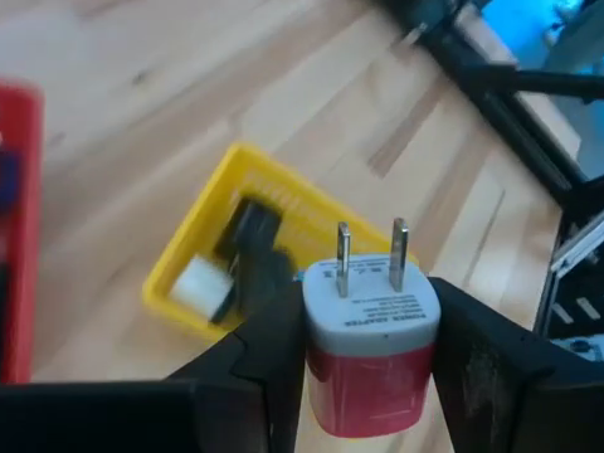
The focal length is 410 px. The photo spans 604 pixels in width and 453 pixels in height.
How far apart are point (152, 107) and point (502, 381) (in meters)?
0.298

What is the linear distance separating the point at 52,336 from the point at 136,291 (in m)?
0.048

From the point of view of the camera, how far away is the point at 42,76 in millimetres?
273

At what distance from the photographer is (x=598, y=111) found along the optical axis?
3053 millimetres

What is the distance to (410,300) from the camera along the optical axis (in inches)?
3.64

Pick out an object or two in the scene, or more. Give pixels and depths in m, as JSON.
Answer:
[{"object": "pink-and-white plug adapter", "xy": [369, 330], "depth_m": 0.086}]

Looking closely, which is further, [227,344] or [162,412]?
[227,344]

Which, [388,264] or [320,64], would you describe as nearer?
[388,264]

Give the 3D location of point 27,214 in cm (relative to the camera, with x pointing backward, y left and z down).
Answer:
(-18.9, 12.2, -0.5)

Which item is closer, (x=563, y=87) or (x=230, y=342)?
(x=230, y=342)

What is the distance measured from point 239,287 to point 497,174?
0.378 meters

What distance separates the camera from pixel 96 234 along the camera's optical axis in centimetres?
25.4

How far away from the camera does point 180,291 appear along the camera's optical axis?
0.229 metres

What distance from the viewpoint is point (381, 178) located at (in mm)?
388

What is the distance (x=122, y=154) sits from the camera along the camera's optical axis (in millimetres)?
279

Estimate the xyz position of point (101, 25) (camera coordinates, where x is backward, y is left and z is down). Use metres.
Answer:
(-0.305, 0.145, -0.145)

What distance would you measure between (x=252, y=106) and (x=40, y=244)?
18.6 centimetres

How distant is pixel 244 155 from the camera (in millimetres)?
258
